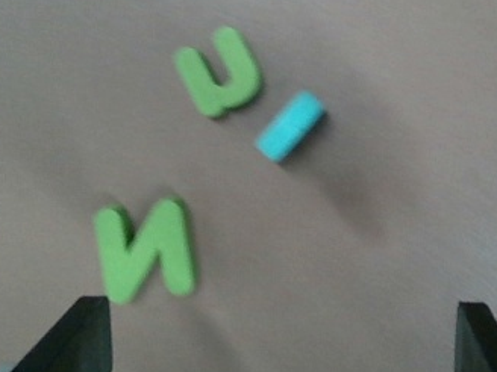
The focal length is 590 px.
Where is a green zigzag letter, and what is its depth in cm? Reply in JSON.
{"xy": [129, 259], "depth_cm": 19.4}
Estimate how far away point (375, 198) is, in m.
0.199
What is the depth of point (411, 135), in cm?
19.8
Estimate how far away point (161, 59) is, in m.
0.198
